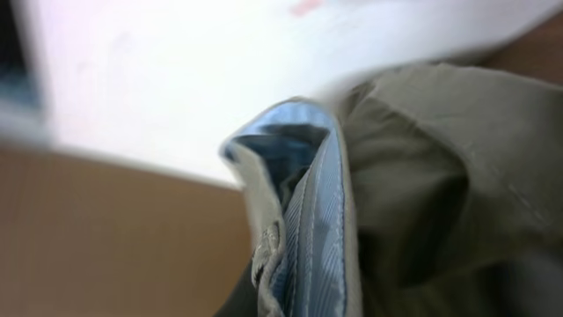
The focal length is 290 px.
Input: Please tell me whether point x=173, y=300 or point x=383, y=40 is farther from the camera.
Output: point x=173, y=300
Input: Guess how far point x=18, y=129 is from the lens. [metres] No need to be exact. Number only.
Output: 0.36
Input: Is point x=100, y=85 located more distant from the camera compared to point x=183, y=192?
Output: no
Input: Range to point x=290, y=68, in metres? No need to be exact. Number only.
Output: 0.28
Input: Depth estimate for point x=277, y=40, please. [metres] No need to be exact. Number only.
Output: 0.25
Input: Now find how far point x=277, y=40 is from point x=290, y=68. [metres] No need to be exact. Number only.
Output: 0.03
